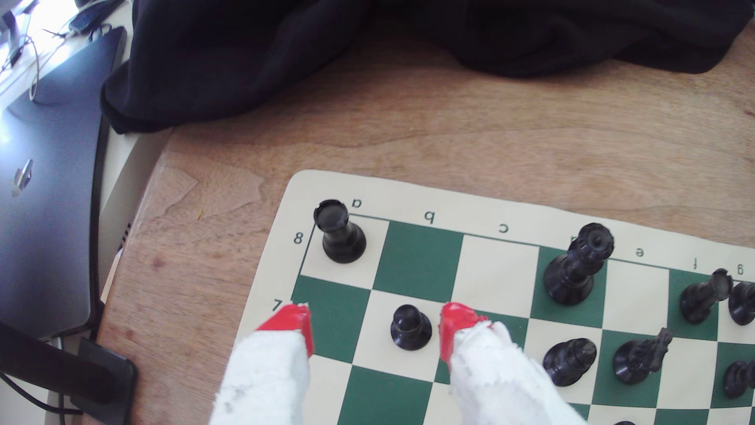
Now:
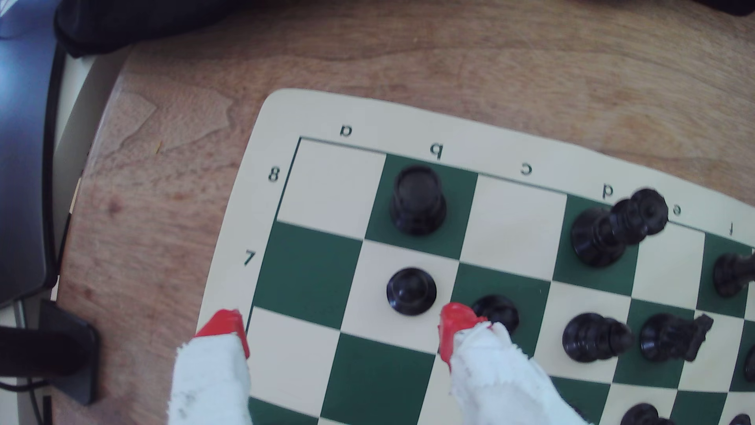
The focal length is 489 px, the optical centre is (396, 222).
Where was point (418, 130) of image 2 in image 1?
[415, 202]
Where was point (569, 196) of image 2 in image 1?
[540, 248]
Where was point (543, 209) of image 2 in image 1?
[518, 260]
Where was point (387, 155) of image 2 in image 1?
[390, 221]
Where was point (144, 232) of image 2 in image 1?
[185, 284]
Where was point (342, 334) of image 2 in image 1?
[354, 367]
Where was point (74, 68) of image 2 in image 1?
[115, 143]
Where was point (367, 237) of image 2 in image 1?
[374, 287]
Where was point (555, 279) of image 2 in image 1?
[532, 316]
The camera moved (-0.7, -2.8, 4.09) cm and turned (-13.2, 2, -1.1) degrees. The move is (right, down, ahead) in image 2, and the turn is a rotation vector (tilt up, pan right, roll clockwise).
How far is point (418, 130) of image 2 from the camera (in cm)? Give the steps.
In image 1: (415, 202)
Lens distortion: small
Without the rotation = (415, 202) rotated by (13.2, -2, 1.1) degrees = (400, 86)
Disparity in y = 86 - 130 = -44 px
Pixels from centre = 86 - 222 = -136 px
Depth = (focal length * move down - pixels from centre * move ahead) / disparity = (489 * (-2.8) - (-136) * 4.09) / (-44) = (-1369.2 - (-556.24)) / (-44) = -812.96 / (-44) = 18.5 cm
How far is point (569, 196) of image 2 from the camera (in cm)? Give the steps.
In image 1: (540, 248)
Lens distortion: too large to triangulate
Estimated depth ~ 18.6 cm
